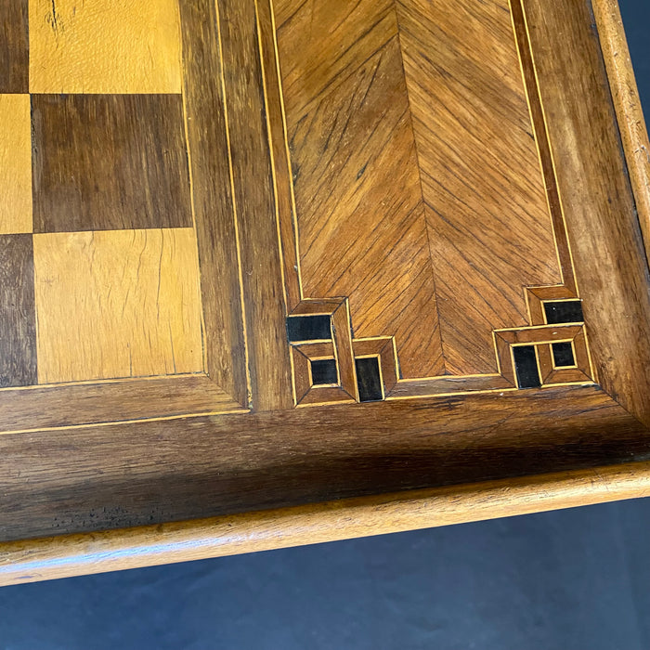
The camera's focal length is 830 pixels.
| estimated width of the light wood square seen at 117,305 | 4.3 centimetres. |
| the black inlaid square seen at 369,379 length | 1.2 centimetres. |
| width of the black inlaid square seen at 369,379 in scene | 0.7 centimetres. |
| the dark wood square seen at 110,162 span across | 4.1 centimetres. |
